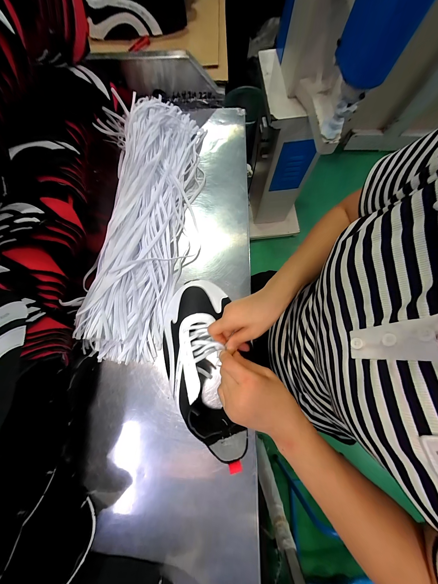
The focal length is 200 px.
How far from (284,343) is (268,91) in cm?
83.9

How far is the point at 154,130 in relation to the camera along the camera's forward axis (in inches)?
15.45

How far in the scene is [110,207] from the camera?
49.2cm

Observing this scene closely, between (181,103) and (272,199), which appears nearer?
(181,103)

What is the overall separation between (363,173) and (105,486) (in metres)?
1.88

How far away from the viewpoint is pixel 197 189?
442 mm

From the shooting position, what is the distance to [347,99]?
0.45 m

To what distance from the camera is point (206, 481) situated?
338 millimetres

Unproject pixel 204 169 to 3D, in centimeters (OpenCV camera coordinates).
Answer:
(-3.3, -27.3, 44.8)

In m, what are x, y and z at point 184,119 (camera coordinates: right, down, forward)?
(-0.080, -0.399, 0.463)

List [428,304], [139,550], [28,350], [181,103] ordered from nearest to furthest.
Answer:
[428,304] < [28,350] < [139,550] < [181,103]

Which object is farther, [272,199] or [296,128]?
[272,199]

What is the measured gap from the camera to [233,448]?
26.9cm

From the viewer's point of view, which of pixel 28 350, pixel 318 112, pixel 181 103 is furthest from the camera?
pixel 318 112

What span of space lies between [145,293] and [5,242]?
0.20m

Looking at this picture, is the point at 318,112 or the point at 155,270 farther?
the point at 318,112

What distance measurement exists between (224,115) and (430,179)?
0.49m

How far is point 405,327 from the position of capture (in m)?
0.17

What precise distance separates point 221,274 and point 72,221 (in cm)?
28.1

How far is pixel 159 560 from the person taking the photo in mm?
323

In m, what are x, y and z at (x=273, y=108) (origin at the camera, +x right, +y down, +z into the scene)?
(0.165, -0.561, 0.611)

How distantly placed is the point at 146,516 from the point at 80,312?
355 mm

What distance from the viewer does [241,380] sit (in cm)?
25.0
